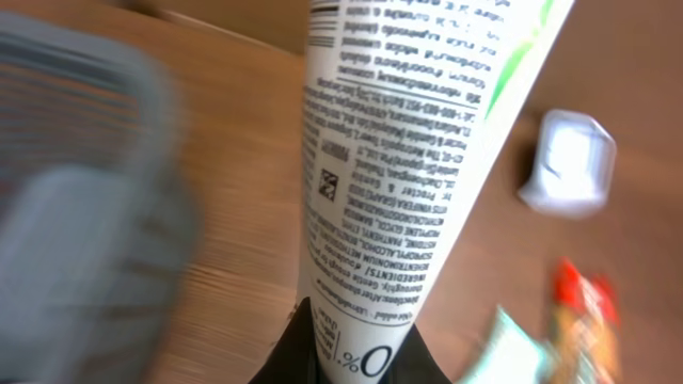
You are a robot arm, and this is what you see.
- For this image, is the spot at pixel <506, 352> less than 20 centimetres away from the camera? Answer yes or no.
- no
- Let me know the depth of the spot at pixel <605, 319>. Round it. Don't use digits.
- forty-nine centimetres
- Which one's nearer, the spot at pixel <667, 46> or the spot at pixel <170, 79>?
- the spot at pixel <667, 46>
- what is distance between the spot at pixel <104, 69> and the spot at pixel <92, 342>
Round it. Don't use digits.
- forty-one centimetres
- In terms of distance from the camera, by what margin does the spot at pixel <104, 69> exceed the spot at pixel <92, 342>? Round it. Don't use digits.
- fifteen centimetres
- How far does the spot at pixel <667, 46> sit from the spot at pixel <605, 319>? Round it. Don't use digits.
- thirty-seven centimetres
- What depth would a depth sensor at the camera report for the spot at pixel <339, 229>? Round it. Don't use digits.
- six centimetres
